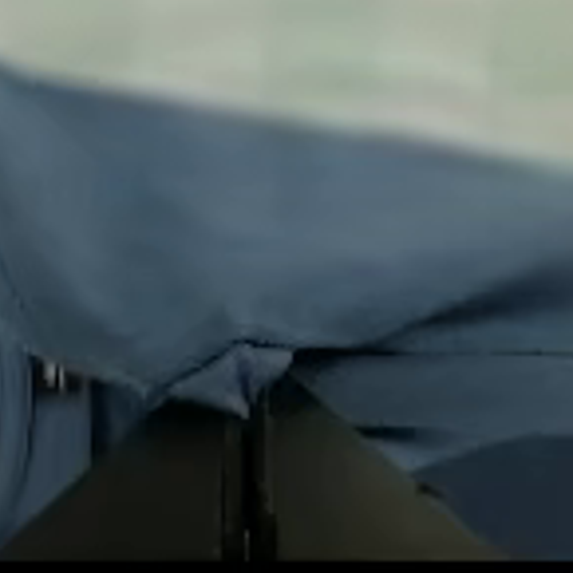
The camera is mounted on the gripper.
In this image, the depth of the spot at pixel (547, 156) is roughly 0.302 metres.
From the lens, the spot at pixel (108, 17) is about 0.265 metres away.
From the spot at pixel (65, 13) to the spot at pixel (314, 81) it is 0.075 metres.
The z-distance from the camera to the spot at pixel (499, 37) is 0.295 metres.
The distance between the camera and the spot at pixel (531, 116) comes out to 0.300 metres.
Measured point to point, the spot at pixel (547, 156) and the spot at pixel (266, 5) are 0.101 metres apart.
